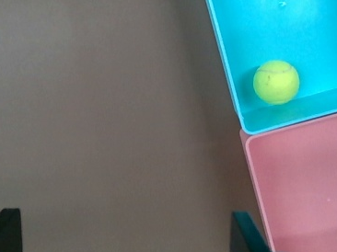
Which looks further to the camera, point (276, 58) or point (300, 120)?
point (276, 58)

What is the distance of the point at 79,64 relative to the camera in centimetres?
56.7

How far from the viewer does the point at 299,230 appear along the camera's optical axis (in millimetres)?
619

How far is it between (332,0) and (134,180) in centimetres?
42.9

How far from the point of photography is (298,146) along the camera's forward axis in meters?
0.59

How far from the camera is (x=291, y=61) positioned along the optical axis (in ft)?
1.86

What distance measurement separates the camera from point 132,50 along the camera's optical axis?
0.56m

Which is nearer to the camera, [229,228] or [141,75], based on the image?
[141,75]

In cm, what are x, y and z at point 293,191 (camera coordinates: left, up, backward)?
(-20.4, -10.6, -60.6)

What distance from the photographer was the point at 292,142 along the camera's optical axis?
59.0 cm

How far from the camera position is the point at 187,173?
0.60m

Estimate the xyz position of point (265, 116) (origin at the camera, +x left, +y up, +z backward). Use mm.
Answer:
(-144, 15, -539)

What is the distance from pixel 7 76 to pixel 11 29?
77 mm

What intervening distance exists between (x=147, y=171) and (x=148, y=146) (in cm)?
4.2

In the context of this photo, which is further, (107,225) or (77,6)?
(107,225)

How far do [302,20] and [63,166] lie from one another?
0.45 m

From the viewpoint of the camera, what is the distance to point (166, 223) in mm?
618
